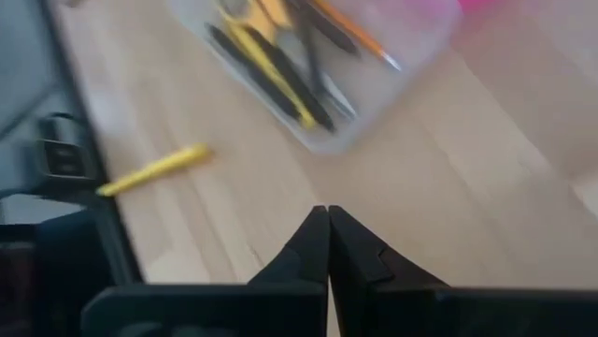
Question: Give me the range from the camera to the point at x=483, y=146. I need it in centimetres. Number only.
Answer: 20.0

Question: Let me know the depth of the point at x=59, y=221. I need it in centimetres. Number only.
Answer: 32.7

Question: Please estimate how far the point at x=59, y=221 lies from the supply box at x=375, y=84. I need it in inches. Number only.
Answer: 14.0

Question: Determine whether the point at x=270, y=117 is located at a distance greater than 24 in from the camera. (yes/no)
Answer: No

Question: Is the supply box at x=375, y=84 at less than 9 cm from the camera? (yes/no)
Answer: No

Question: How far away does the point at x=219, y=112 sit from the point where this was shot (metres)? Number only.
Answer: 0.279

